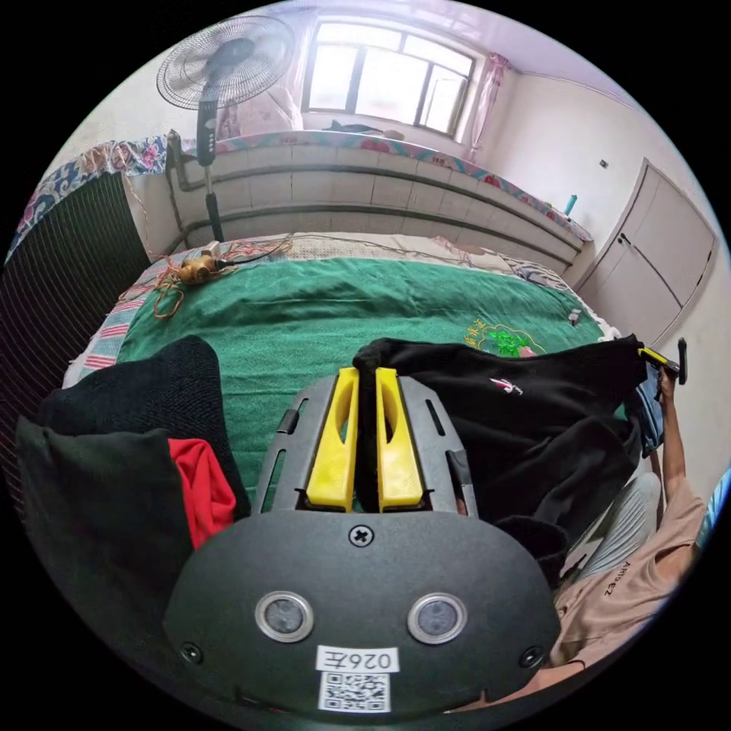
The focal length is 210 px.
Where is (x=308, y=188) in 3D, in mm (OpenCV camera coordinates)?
(-350, -1071, 946)

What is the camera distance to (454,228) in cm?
133.7

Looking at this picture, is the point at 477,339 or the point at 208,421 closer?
the point at 208,421

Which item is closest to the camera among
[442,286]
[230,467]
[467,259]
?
[230,467]

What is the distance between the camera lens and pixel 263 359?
362mm

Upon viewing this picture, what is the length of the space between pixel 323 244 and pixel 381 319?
0.363 meters

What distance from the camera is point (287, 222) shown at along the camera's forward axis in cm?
107.9

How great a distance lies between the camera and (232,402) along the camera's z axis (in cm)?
31.2

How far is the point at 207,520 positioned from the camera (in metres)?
0.101

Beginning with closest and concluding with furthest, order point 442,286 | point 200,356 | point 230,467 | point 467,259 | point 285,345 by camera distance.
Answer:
point 230,467
point 200,356
point 285,345
point 442,286
point 467,259

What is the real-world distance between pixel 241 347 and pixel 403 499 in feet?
1.362

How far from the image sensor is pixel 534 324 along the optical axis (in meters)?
0.572

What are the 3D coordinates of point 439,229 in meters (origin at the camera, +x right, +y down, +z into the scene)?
(0.532, -1.059, 1.334)

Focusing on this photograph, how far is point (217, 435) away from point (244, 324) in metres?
0.296

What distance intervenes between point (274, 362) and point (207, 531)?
0.980ft

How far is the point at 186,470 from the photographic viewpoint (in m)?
0.114

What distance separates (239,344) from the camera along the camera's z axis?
0.380 m

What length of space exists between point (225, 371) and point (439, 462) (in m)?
0.391

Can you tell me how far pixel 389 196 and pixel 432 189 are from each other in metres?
0.305

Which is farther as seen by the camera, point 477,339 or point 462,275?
point 462,275

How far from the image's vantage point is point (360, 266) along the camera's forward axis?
0.526 meters

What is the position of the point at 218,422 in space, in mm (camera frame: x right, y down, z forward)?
(-163, 54, 198)
